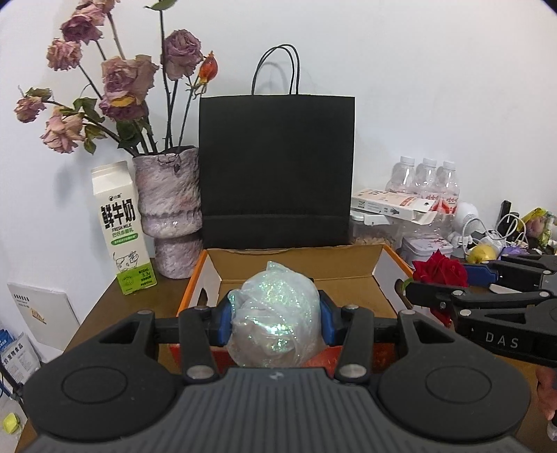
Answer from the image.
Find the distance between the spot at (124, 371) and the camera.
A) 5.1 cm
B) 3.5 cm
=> A) 5.1 cm
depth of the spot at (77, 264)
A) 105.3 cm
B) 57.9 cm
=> B) 57.9 cm
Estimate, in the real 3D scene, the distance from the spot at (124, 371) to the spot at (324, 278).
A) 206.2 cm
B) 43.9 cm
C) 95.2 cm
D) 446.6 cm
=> B) 43.9 cm
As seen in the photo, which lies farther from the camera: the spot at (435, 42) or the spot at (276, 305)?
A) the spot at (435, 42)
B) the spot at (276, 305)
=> A) the spot at (435, 42)
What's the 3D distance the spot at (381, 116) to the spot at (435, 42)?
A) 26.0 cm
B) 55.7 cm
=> A) 26.0 cm
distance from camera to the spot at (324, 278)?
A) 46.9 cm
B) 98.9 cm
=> A) 46.9 cm
